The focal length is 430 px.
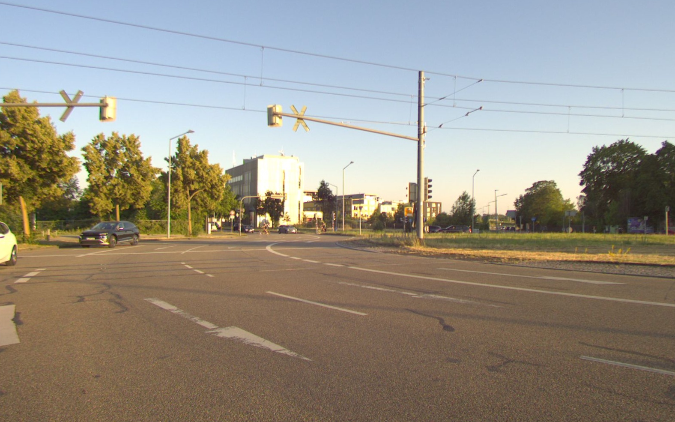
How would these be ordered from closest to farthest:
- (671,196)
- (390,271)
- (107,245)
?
(390,271)
(107,245)
(671,196)

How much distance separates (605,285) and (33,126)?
3223 centimetres

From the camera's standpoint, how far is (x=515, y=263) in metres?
13.9

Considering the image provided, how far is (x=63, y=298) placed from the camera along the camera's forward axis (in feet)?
26.6

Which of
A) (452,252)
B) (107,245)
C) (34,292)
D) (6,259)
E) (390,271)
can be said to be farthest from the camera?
(107,245)

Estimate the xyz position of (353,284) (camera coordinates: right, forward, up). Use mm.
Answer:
(374, 9865, -1648)

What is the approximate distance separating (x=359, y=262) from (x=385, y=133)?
8181mm

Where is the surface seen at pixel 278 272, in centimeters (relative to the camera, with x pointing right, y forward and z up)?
(-168, 1205, -170)

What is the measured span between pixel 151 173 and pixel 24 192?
36.0 feet

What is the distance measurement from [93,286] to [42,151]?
2032cm

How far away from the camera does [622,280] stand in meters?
10.3

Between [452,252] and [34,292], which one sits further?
[452,252]

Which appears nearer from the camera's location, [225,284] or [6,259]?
[225,284]

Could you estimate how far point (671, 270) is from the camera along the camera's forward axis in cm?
1159

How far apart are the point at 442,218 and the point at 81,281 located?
7333 cm

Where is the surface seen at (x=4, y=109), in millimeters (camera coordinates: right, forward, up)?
(-19972, 25312, 5895)

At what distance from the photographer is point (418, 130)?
71.0ft

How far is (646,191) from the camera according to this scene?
72.9 metres

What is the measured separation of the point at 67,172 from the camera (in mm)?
26539

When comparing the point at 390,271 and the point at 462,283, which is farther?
the point at 390,271

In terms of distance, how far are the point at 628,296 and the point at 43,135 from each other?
100.0 feet

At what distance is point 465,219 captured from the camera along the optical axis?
7759cm

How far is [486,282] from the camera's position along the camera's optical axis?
394 inches
